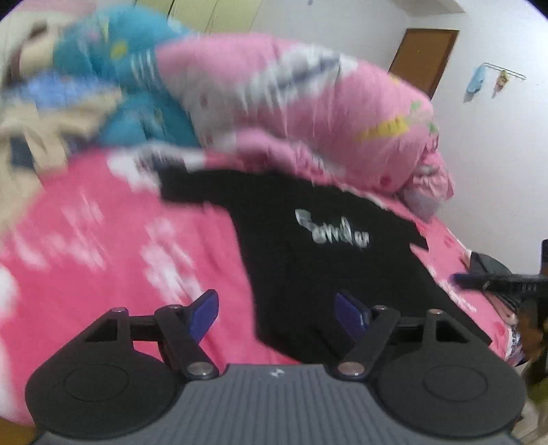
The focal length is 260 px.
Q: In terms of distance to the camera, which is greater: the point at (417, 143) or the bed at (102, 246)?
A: point at (417, 143)
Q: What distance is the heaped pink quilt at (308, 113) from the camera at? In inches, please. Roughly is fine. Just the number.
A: 25
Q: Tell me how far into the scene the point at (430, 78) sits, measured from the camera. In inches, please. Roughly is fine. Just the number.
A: 63
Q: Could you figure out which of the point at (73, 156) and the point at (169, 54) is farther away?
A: point at (169, 54)
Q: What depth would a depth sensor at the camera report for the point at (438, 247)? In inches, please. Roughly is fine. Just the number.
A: 27
